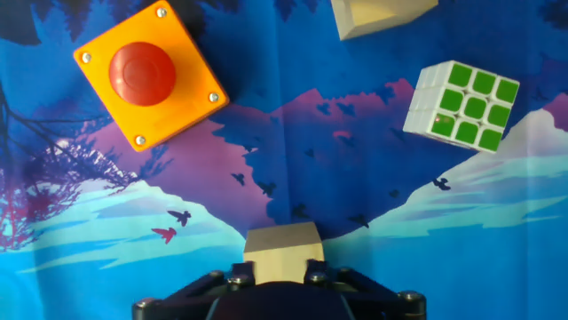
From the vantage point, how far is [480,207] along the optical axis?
0.359 meters

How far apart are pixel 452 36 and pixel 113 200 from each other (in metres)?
0.318

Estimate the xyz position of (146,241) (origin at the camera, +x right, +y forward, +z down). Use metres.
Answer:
(-0.120, 0.345, 0.073)

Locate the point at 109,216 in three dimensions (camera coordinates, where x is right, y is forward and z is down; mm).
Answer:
(-150, 341, 51)

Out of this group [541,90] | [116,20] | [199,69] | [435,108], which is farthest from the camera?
[541,90]

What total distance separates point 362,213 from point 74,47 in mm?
276

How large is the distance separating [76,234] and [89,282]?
0.043 m

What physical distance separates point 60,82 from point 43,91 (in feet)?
0.051

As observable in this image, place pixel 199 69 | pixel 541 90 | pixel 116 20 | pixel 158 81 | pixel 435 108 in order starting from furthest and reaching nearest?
pixel 541 90
pixel 116 20
pixel 435 108
pixel 199 69
pixel 158 81

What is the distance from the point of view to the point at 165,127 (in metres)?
0.275

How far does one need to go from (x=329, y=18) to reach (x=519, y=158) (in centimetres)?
20.7

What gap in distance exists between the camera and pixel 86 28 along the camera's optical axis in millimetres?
323

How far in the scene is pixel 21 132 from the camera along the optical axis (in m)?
0.328

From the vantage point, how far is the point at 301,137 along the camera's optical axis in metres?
0.343

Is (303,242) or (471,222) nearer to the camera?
(303,242)

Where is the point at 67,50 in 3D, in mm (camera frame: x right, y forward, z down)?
(-176, 324, -85)

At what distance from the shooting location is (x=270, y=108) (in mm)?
339

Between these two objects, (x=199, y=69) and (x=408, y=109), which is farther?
(x=408, y=109)

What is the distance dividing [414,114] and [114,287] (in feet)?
0.963

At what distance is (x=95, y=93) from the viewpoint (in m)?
0.329

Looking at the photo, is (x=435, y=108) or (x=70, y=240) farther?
(x=70, y=240)

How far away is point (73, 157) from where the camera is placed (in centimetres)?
33.4

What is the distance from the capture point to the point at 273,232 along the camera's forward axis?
1.094ft
